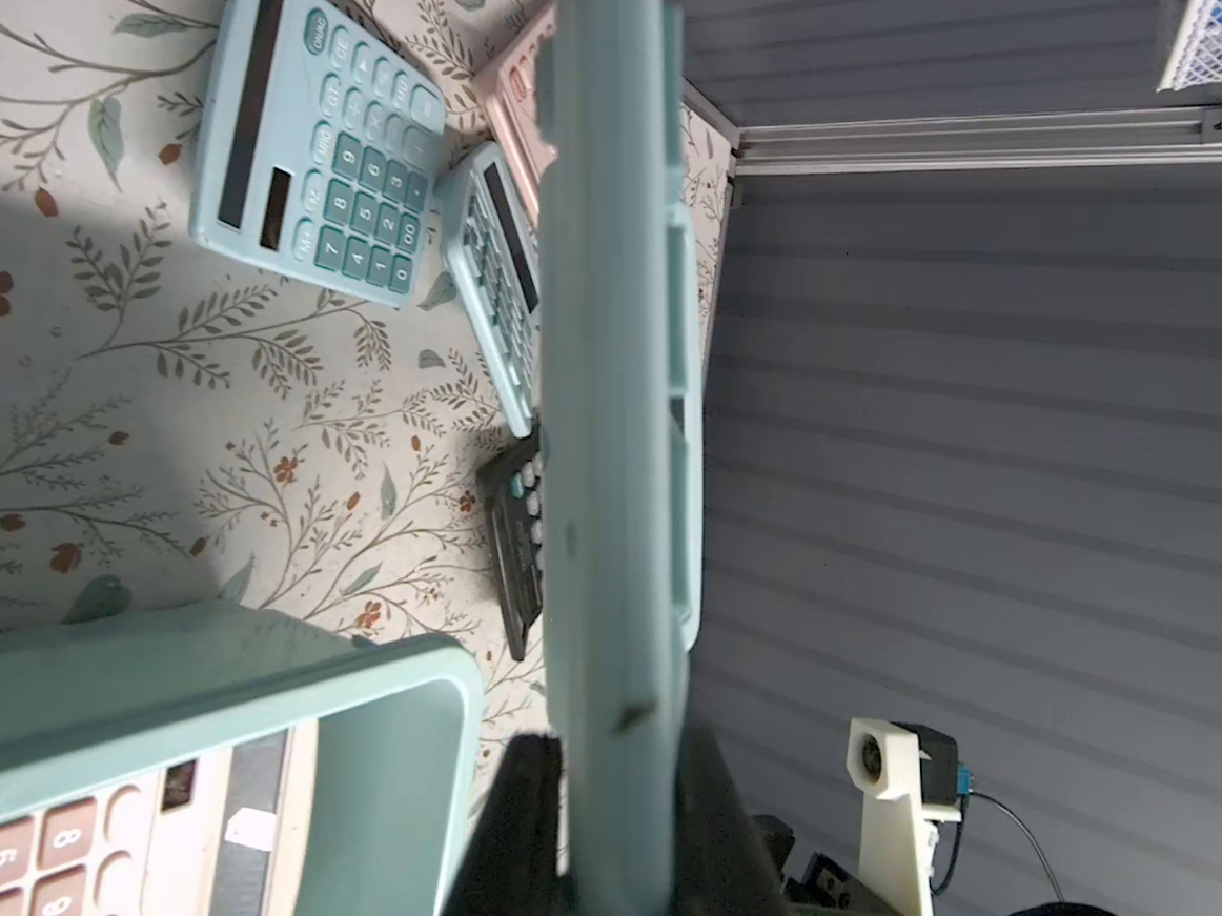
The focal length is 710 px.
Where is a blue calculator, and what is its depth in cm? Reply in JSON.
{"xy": [318, 143], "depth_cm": 32.1}
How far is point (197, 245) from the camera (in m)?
0.309
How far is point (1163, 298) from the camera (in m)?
0.614
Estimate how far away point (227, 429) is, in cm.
33.0
